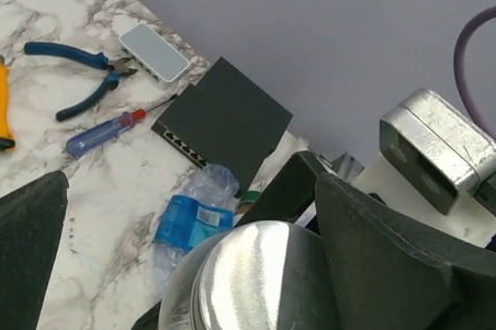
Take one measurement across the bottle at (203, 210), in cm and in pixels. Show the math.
Real size ≈ 13.9 cm
Edges: (154, 259), (235, 179)
Size in pixels = sqrt((235 - 154)^2 + (259 - 179)^2) = 114 px
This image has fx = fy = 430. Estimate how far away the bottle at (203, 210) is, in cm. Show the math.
Distance = focal length * real size / size in pixels = 430 * 13.9 / 114 = 52.4 cm
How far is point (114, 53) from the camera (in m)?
0.64
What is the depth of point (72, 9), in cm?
65.1
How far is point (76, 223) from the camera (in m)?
0.48
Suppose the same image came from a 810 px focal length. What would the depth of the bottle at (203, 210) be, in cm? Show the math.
Distance = focal length * real size / size in pixels = 810 * 13.9 / 114 = 98.8 cm
